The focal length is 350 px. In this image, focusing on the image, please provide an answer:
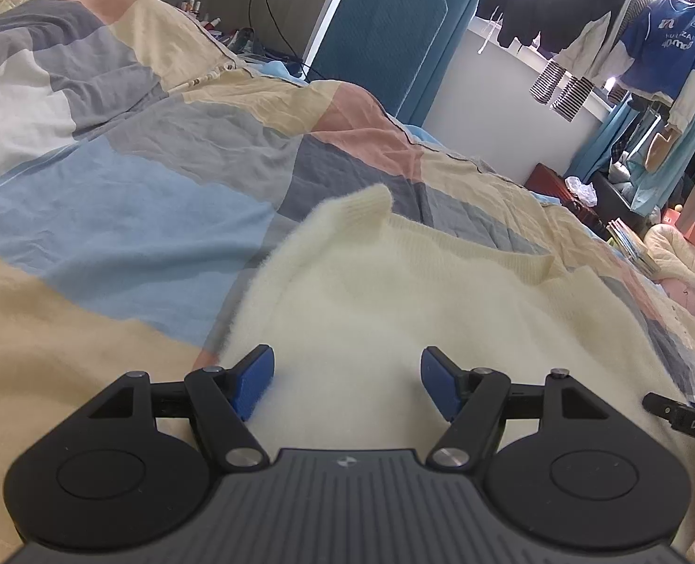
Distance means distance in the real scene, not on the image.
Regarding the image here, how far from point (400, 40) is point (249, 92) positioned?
0.865 meters

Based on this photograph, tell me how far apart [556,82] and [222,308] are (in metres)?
1.999

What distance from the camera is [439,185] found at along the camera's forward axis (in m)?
0.472

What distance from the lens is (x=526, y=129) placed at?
1915 millimetres

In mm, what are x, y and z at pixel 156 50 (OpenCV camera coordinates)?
(-291, -348, 386)

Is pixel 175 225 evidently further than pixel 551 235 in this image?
No

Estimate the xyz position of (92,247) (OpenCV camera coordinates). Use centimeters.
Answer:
(-16.8, -2.1, 18.7)

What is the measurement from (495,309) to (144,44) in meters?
0.579

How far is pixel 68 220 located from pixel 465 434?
274mm

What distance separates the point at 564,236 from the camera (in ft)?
1.771

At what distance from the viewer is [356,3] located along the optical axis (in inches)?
37.07

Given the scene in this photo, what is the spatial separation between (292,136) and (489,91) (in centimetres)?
195.3

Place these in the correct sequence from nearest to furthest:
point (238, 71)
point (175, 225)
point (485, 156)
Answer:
point (175, 225) < point (238, 71) < point (485, 156)

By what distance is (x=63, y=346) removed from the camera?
13.6 centimetres

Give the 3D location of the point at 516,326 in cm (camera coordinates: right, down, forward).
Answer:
(14.2, 3.8, 27.0)

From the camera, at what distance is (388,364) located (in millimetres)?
200

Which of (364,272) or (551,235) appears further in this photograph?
(551,235)

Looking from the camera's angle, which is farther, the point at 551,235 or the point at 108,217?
the point at 551,235

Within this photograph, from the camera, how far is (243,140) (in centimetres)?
36.3

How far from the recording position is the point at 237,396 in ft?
0.321

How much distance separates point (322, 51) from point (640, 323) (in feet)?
4.075

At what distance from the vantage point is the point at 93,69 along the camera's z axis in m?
0.294

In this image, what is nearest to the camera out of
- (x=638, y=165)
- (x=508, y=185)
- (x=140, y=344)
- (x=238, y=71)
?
(x=140, y=344)
